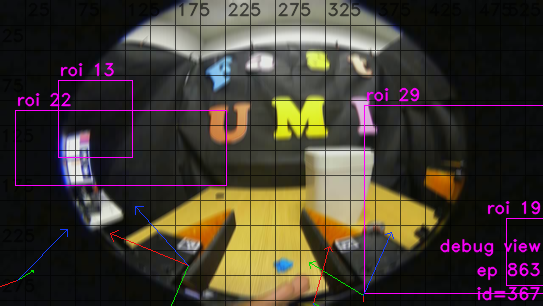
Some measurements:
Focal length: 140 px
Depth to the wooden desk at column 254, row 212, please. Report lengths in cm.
About 49.7 cm.

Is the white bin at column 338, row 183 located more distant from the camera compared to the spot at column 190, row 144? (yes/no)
No.

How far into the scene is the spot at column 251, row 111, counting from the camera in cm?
About 80.7 cm.

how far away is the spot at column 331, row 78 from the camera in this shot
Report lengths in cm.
About 77.1 cm.

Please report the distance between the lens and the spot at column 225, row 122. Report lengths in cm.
About 80.2 cm.

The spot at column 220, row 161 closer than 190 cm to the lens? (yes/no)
Yes.

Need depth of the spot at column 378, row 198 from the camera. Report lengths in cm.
About 46.2 cm.

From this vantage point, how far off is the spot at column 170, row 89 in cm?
About 66.5 cm.

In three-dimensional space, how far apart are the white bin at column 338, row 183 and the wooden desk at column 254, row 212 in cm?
About 34.7 cm.

